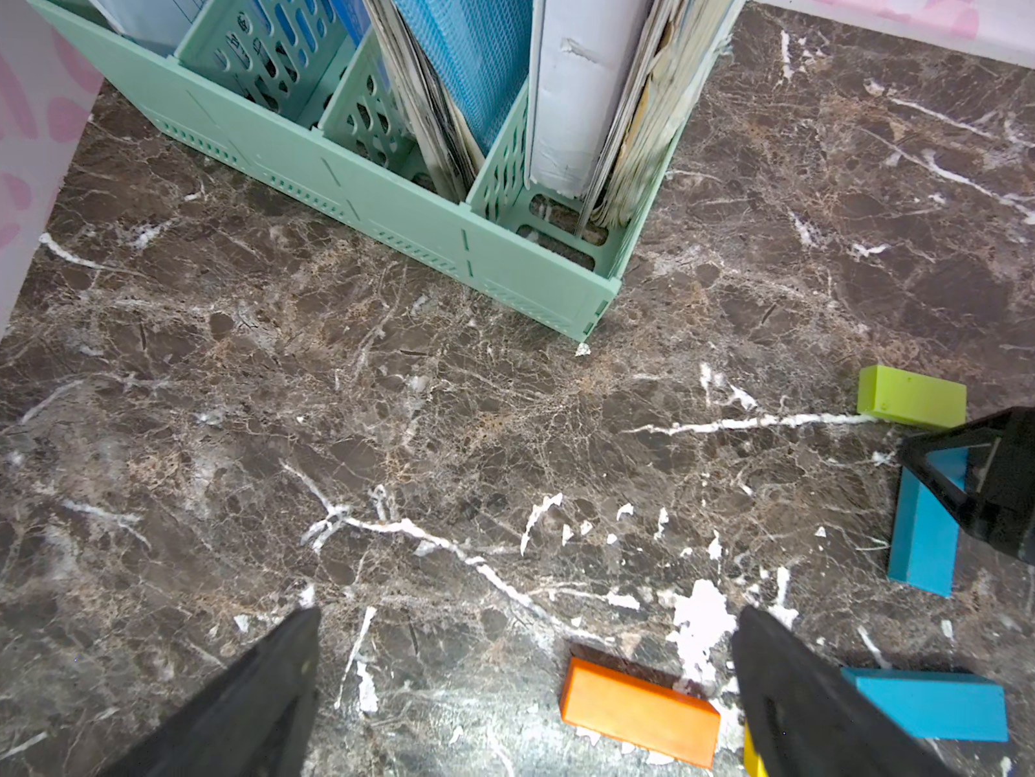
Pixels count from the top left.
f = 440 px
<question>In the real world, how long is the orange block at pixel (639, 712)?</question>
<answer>Around 92mm</answer>
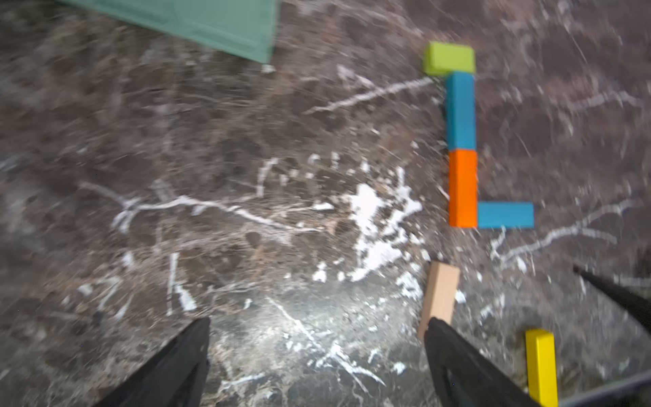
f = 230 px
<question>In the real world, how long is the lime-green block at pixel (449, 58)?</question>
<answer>Around 65mm</answer>
